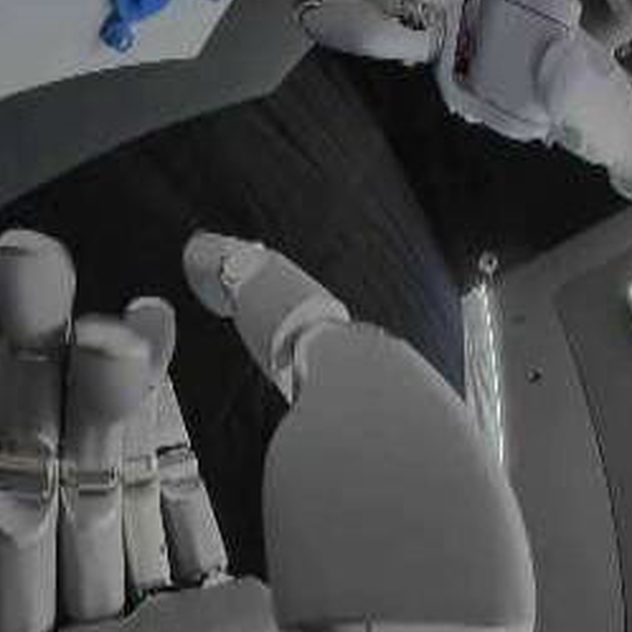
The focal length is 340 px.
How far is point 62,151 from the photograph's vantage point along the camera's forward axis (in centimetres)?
27.7

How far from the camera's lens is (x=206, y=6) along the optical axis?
11.83 inches

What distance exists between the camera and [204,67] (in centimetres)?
42.1

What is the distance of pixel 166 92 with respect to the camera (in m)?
0.388

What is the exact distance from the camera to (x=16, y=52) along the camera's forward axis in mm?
141

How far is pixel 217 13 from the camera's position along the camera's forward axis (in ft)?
1.086

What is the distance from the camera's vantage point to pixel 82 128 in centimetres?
28.4

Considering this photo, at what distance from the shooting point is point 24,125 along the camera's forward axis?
0.661 feet

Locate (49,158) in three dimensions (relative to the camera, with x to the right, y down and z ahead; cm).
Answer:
(-25.7, -14.2, 26.5)

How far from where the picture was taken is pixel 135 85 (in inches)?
12.44
